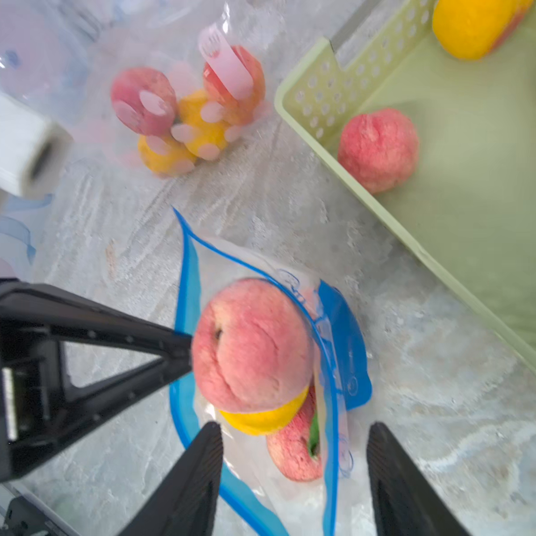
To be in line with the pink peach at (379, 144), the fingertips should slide 7cm to the right.
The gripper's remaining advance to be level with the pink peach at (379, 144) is 20cm.
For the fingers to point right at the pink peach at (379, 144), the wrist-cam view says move up.
